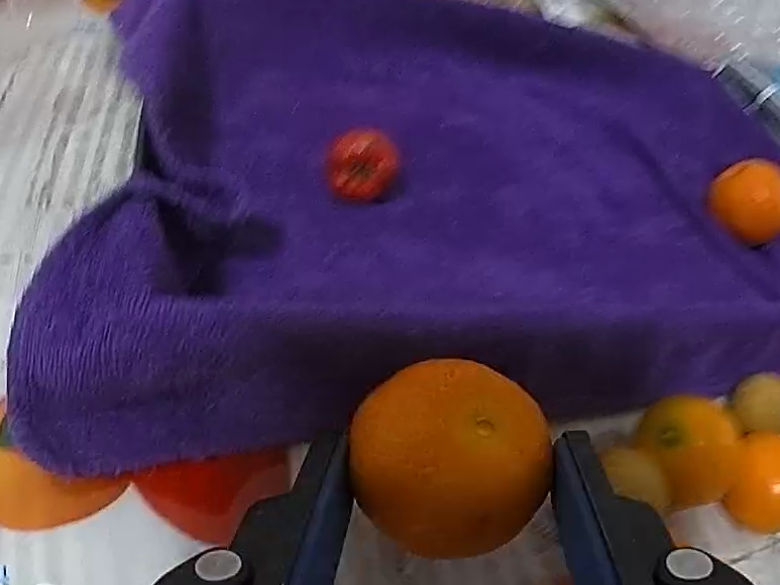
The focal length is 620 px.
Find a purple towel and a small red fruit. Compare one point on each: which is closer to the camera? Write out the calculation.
Purple towel: at (222, 306), depth: about 12.0 cm
Small red fruit: at (362, 160), depth: about 19.7 cm
Depths: 12.0 < 19.7
Answer: purple towel
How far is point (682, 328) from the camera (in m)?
0.17
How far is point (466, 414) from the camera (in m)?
0.11
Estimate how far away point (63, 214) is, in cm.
16.4
